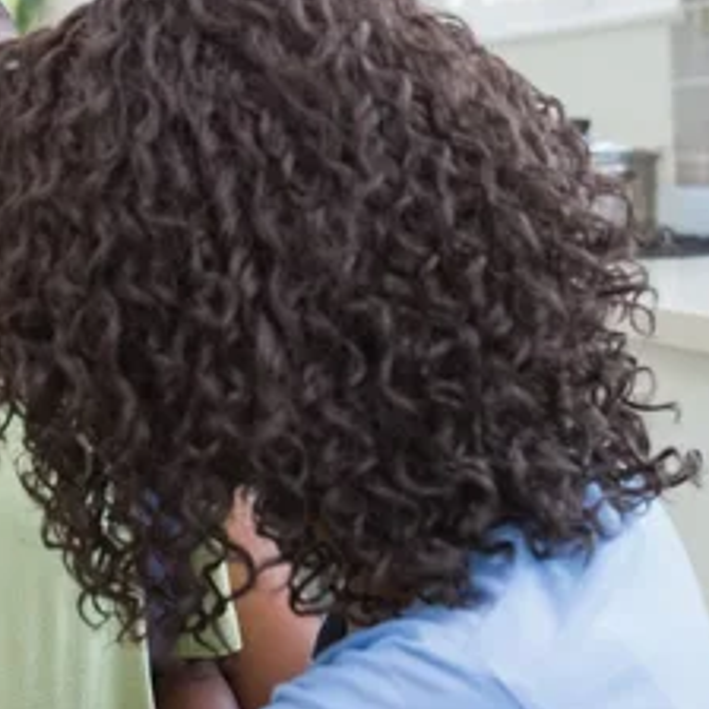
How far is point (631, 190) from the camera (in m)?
2.643
